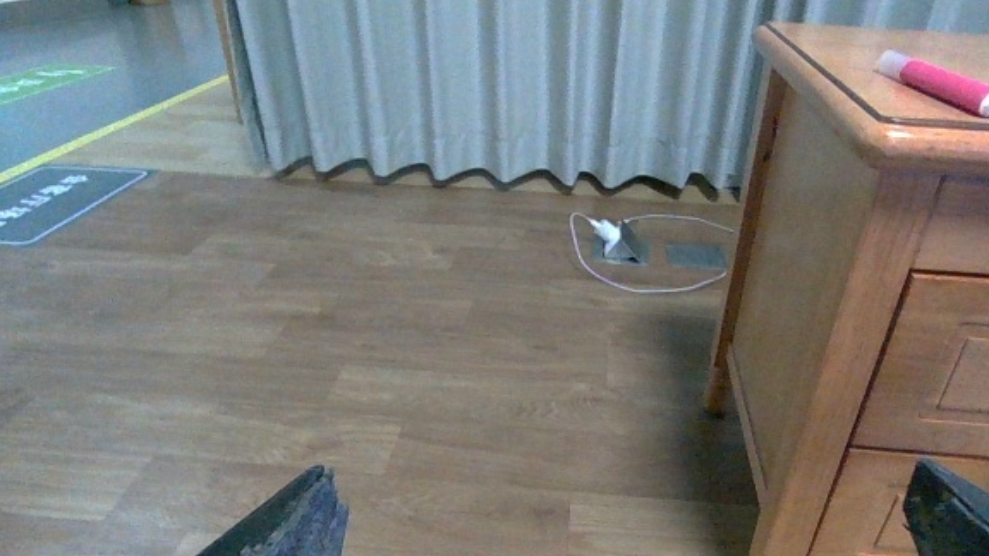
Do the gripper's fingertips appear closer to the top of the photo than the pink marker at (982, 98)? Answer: no
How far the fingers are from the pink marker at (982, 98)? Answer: 16.3 in
